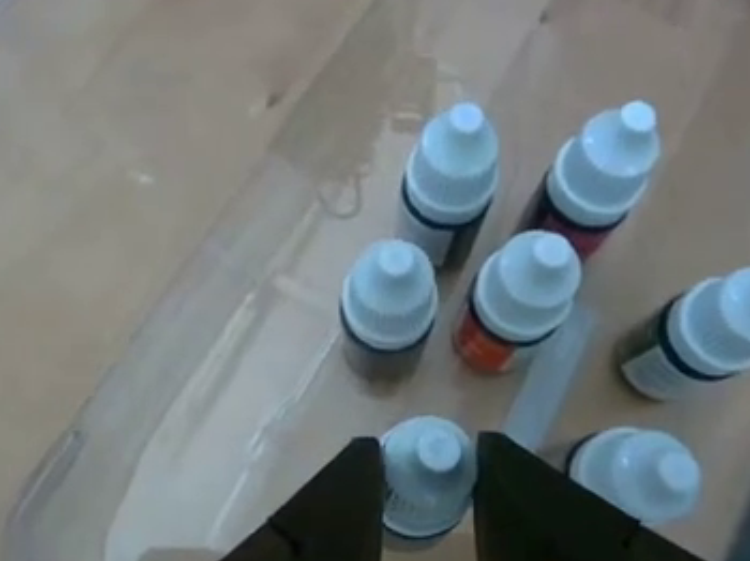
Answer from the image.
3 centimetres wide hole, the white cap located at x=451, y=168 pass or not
yes

